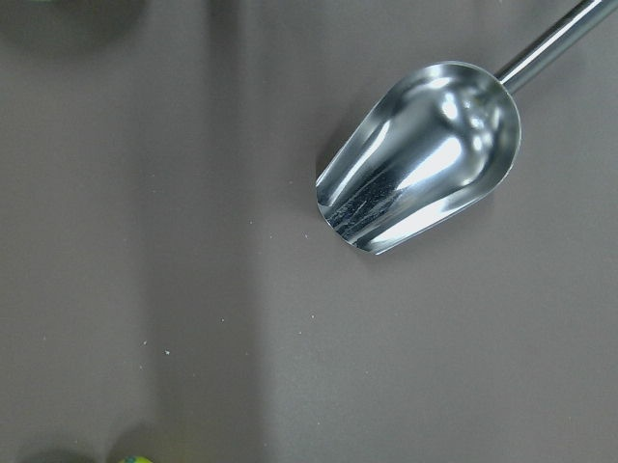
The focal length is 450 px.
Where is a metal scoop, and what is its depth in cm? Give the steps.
Position in the image: (420, 153)
Edge pixels: (424, 67), (516, 152)
Size in pixels = √((516 - 424)² + (152 - 67)²) = 125 px
Real size ≈ 8.4 cm
Distance from the camera = focal length · real size / size in pixels = 450 · 8.4 / 125 = 30.2 cm
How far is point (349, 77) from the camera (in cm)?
33.4
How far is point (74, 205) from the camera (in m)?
0.345
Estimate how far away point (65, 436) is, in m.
0.360
